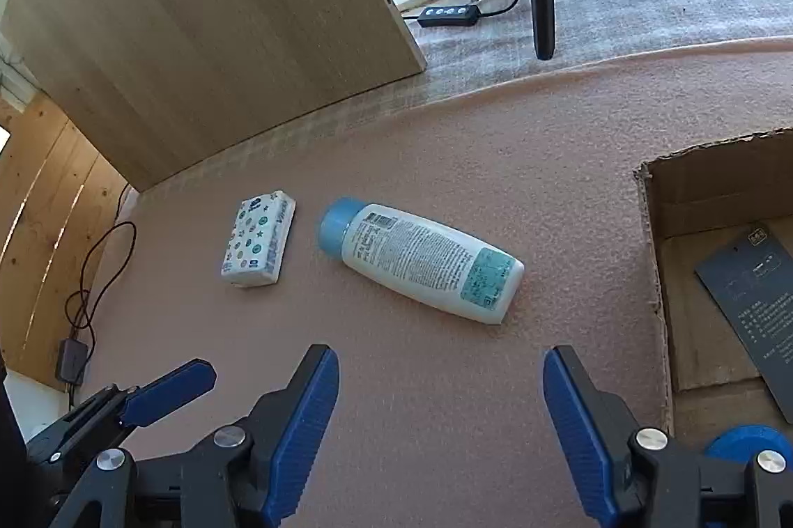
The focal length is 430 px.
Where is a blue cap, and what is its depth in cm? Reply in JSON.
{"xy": [338, 216], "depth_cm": 28.5}
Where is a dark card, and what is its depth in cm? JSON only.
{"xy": [791, 336], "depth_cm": 14.7}
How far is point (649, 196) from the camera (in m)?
0.161
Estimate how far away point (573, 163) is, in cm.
25.4
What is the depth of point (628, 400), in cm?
18.1
